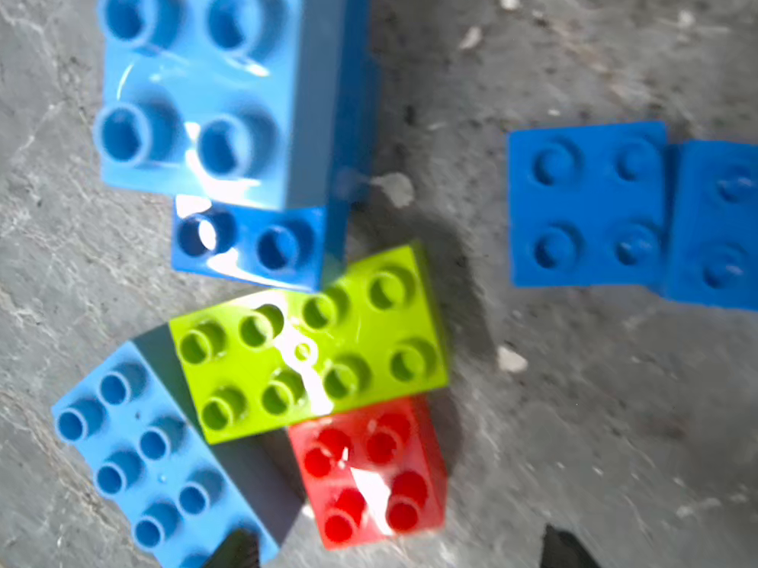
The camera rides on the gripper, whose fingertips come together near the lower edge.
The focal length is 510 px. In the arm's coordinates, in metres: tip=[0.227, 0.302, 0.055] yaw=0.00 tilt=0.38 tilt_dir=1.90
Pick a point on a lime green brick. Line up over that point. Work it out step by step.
Lime green brick: pixel (311, 341)
Where the gripper would land: (425, 477)
Gap right in the picture ≈ -0.028 m
Gap up in the picture ≈ 0.030 m
Picture right, in the arm's axes = (cos(yaw), sin(yaw)) = (cos(0.00), sin(0.00)) = (1.000, 0.000)
Picture up, in the arm's axes = (-sin(yaw), cos(yaw)) = (0.000, 1.000)
Move = gap right × picture right + gap up × picture up = -0.028 × (1.000, 0.000) + 0.030 × (0.000, 1.000) = (-0.028, 0.030) m
Goal = tip + move = (0.227, 0.302) + (-0.028, 0.030) = (0.199, 0.332) m
Distance to move = √((-0.028)² + 0.030²) = 0.041 m
Lined up before the move (within 0.02 m)? 0.041 ≥ 0.02, so no
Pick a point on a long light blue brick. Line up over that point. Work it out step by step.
Long light blue brick: pixel (216, 0)
Where the gripper would land: (425, 477)
Gap right in the picture ≈ -0.027 m
Gap up in the picture ≈ 0.086 m
Picture right, in the arm's axes = (cos(yaw), sin(yaw)) = (cos(0.00), sin(0.00)) = (1.000, 0.000)
Picture up, in the arm's axes = (-sin(yaw), cos(yaw)) = (0.000, 1.000)
Move = gap right × picture right + gap up × picture up = -0.027 × (1.000, 0.000) + 0.086 × (0.000, 1.000) = (-0.027, 0.086) m
Goal = tip + move = (0.227, 0.302) + (-0.027, 0.086) = (0.200, 0.388) m
Distance to move = √((-0.027)² + 0.086²) = 0.090 m
Lined up before the move (within 0.02 m)? 0.090 ≥ 0.02, so no
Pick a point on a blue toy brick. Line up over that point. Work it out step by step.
Blue toy brick: pixel (256, 246)
Where the gripper would land: (425, 477)
Gap right in the picture ≈ -0.030 m
Gap up in the picture ≈ 0.052 m
Picture right, in the arm's axes = (cos(yaw), sin(yaw)) = (cos(0.00), sin(0.00)) = (1.000, 0.000)
Picture up, in the arm's axes = (-sin(yaw), cos(yaw)) = (0.000, 1.000)
Move = gap right × picture right + gap up × picture up = -0.030 × (1.000, 0.000) + 0.052 × (0.000, 1.000) = (-0.030, 0.052) m
Goal = tip + move = (0.227, 0.302) + (-0.030, 0.052) = (0.197, 0.354) m
Distance to move = √((-0.030)² + 0.052²) = 0.060 m
Lined up before the move (within 0.02 m)? 0.060 ≥ 0.02, so no
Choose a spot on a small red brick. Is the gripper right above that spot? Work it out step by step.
Small red brick: pixel (371, 475)
Where the gripper would land: (425, 477)
Gap right in the picture ≈ -0.014 m
Gap up in the picture ≈ -0.001 m
Picture right, in the arm's axes = (cos(yaw), sin(yaw)) = (cos(0.00), sin(0.00)) = (1.000, 0.000)
Picture up, in the arm's axes = (-sin(yaw), cos(yaw)) = (0.000, 1.000)
Move = gap right × picture right + gap up × picture up = -0.014 × (1.000, 0.000) + (-0.001) × (0.000, 1.000) = (-0.014, -0.001) m
Goal = tip + move = (0.227, 0.302) + (-0.014, -0.001) = (0.213, 0.301) m
Distance to move = √((-0.014)² + (-0.001)²) = 0.014 m
Lined up (within 0.02 m)? 0.014 < 0.02, so yes
